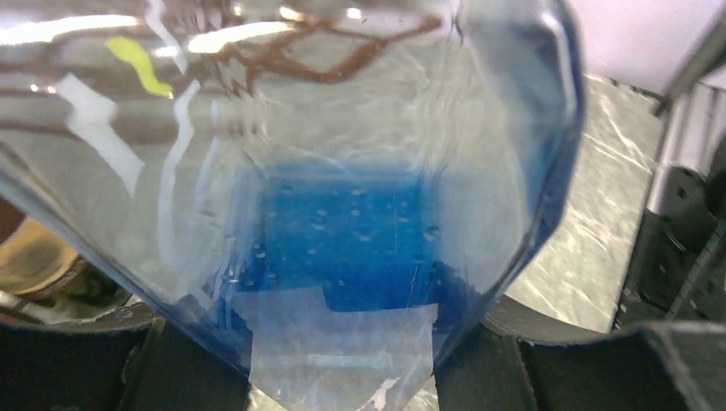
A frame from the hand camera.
1. Which is nearer to the camera, would you say: the surface at [705, 316] or the surface at [687, 121]? Format: JSON
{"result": "surface at [705, 316]"}
2. Under 0.93 metres from the camera, the surface at [557, 218]? Format: JSON
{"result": true}
3. From where the camera is, is the surface at [612, 276] the more distant one compared to the surface at [646, 139]? Format: JSON
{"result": false}
4. Compute the norm of the vector from the surface at [557, 218] to the surface at [685, 107]. Use metres. No need to be exact. Format: JSON
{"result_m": 0.30}
5. Distance of the surface at [685, 107] from the lens in metres? No need to be exact. Format: JSON
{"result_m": 0.52}
6. Quick check: how far is the surface at [705, 316] from the surface at [687, 121] in metres? No need to be exact. Format: JSON
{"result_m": 0.29}
